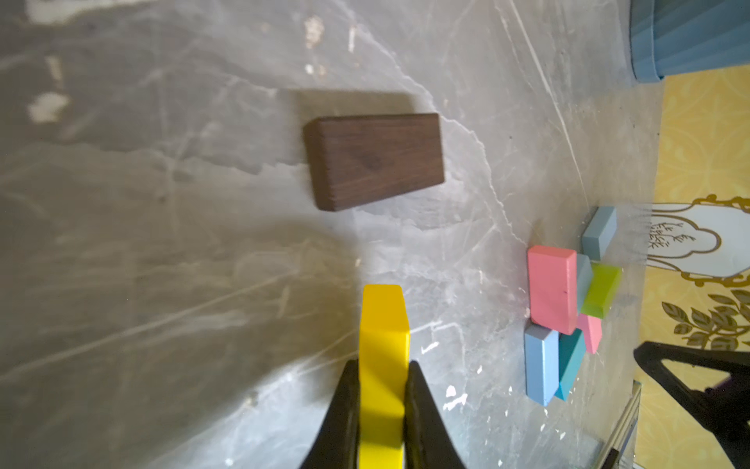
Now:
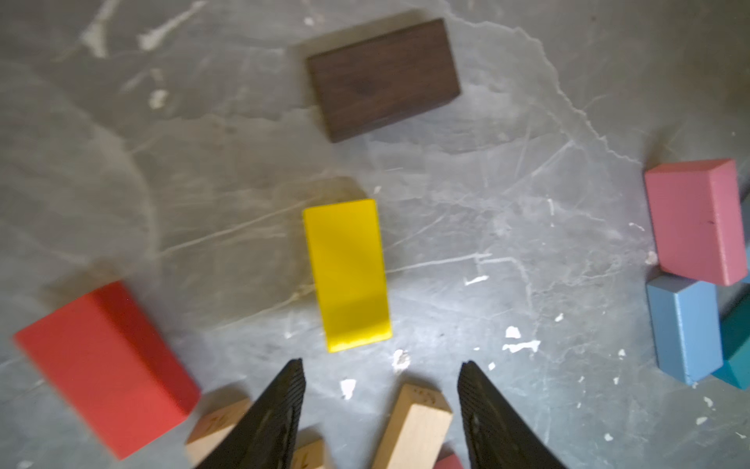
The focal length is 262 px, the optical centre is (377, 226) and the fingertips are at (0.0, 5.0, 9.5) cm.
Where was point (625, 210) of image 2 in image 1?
[517, 278]
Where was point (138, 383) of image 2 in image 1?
out of view
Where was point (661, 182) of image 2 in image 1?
[538, 260]
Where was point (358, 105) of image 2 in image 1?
[366, 179]
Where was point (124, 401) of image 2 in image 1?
out of view
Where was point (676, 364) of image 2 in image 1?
[539, 391]
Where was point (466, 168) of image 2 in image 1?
[431, 243]
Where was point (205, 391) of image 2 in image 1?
out of view
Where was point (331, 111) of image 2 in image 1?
[340, 181]
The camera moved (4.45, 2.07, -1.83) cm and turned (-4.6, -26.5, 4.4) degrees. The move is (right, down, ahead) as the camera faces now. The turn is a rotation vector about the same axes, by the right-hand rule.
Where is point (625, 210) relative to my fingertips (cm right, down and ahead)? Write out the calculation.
Same point in image 1: (517, 278)
Lens distortion: small
With the camera's turn undone = (517, 278) rotated by (4.6, 26.5, -4.4) degrees = (747, 255)
Parallax in x = 747 - 625 = 122 px
Pixels from centre = 747 - 377 = 370 px
Depth = (focal length · move right - pixels from centre · move ahead) / parallax = (262 · 4.45 - 370 · (-1.83)) / 122 = (1165.9 - (-677.1)) / 122 = 1843 / 122 = 15.1 cm
Right of the camera = (x - centre x) · depth / focal length = (625 - 377) · 15.1 / 262 = 14.3 cm
Down from the camera = (y - centre y) · depth / focal length = (210 - 226) · 15.1 / 262 = -0.9 cm
Offset = (right, down, depth) - fingertips = (14.3, -0.9, 15.1) - (0.0, 5.0, 9.5) = (14.3, -5.9, 5.6) cm
If I closed now, would that point be between the fingertips? no
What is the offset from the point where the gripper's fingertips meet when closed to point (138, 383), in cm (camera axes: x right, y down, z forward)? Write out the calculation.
Same point in image 1: out of view, so can't triangulate
Estimated depth ≈ 10.4 cm
Right of the camera ≈ -9.5 cm
Down from the camera ≈ 5.8 cm
Offset = (right, down, depth) - fingertips = (-9.5, 5.8, 10.4) - (0.0, 5.0, 9.5) = (-9.5, 0.8, 0.9) cm
If I closed now, would that point be between the fingertips? no
